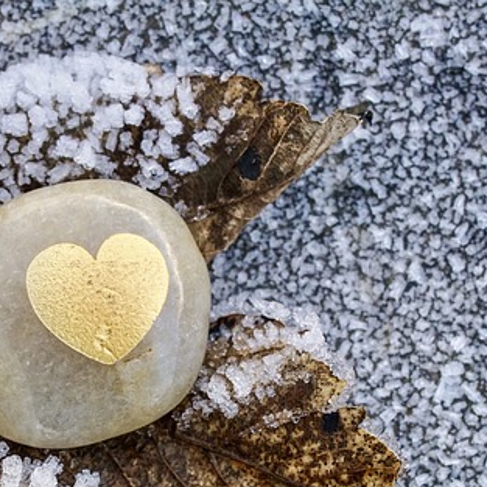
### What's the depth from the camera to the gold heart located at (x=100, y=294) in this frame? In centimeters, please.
20.9 cm

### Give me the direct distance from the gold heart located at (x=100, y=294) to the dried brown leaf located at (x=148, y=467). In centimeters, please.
2.8 cm

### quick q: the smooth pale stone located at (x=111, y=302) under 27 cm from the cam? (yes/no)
yes

